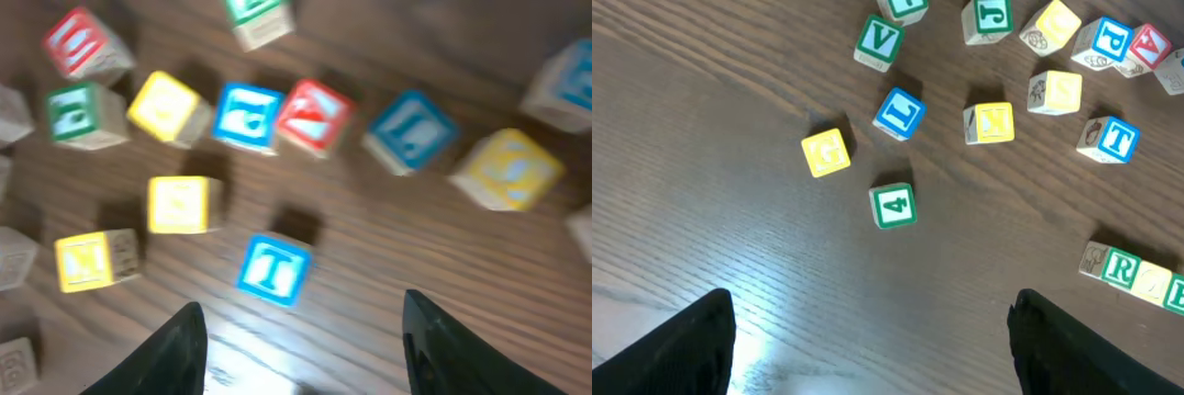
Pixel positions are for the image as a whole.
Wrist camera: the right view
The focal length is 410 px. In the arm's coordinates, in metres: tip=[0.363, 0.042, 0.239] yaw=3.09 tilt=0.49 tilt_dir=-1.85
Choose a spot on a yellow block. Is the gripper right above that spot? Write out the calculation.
Yellow block: at (826, 150)
Where the gripper would land: (831, 214)
Gap right in the image: about -0.006 m
Gap up in the image: about 0.051 m
Image right, in the arm's axes = (cos(yaw), sin(yaw)) = (cos(3.09), sin(3.09)) = (-0.999, 0.052)
Image up, in the arm's axes = (-sin(yaw), cos(yaw)) = (-0.052, -0.999)
Move = gap right * image right + gap up * image up = -0.006 * (-0.999, 0.052) + 0.051 * (-0.052, -0.999) = (0.003, -0.051) m
Target = tip + move = (0.363, 0.042) + (0.003, -0.051) = (0.366, -0.009) m
Distance to move = sqrt(0.003^2 + (-0.051)^2) = 0.051 m
Lined up (within 0.02 m)? 0.051 >= 0.02, so no
